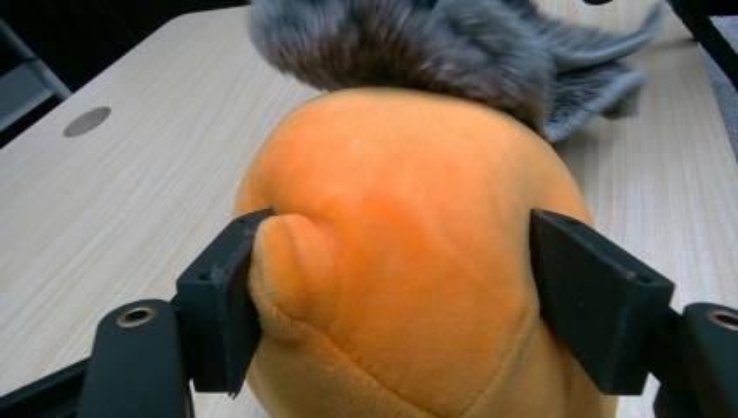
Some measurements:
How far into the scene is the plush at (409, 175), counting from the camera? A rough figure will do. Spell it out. seventy-six millimetres
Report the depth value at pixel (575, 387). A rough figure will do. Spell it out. eighty millimetres
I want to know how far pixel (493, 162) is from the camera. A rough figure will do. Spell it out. eighty-three millimetres
